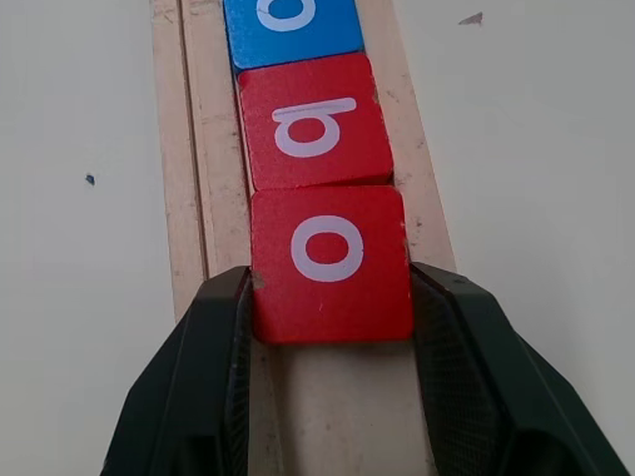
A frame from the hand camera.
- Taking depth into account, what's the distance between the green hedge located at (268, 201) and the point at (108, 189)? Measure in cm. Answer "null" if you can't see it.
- null
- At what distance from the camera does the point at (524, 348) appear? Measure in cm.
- Roughly 7.1cm from the viewpoint.
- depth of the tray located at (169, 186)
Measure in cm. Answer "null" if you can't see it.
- Approximately 10.8cm.
